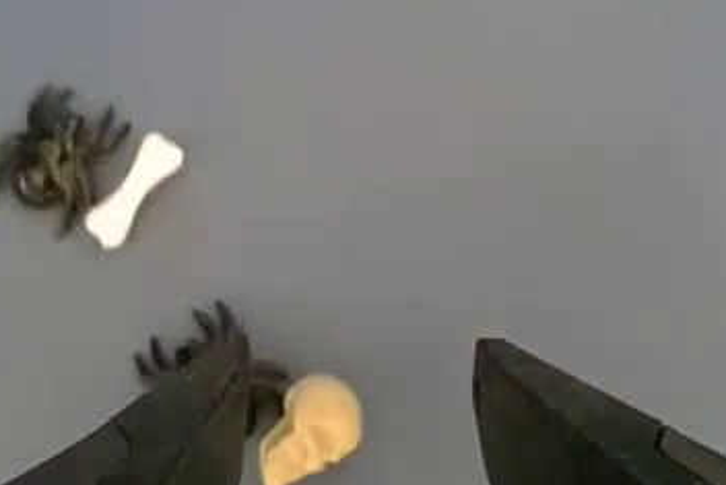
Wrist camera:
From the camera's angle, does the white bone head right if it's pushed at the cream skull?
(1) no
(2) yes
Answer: (2) yes
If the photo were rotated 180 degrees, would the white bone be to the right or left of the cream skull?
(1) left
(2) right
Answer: (2) right
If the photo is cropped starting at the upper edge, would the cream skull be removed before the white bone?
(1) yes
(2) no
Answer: (2) no
